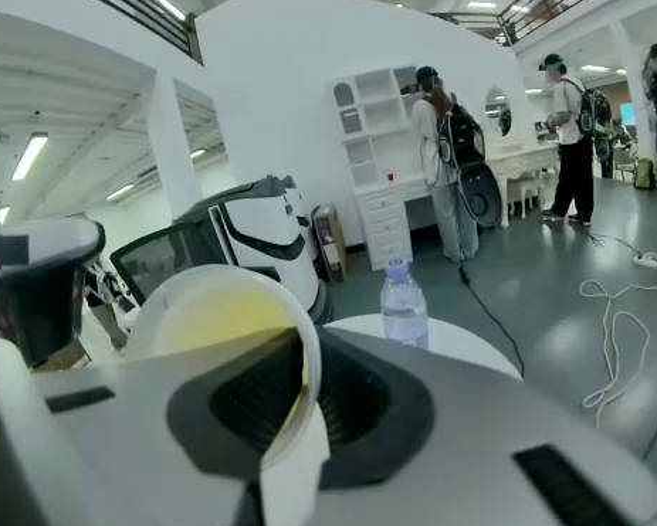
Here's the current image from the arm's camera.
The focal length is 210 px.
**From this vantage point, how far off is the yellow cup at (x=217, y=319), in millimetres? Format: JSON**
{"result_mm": 126}

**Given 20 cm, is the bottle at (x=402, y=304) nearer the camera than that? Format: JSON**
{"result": false}

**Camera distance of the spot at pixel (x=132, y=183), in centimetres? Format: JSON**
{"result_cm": 359.8}

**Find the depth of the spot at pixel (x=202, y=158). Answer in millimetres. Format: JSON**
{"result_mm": 3949}

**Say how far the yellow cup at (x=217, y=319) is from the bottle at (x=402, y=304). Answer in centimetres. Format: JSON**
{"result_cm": 24.5}

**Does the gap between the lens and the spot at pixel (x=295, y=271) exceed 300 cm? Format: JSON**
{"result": false}

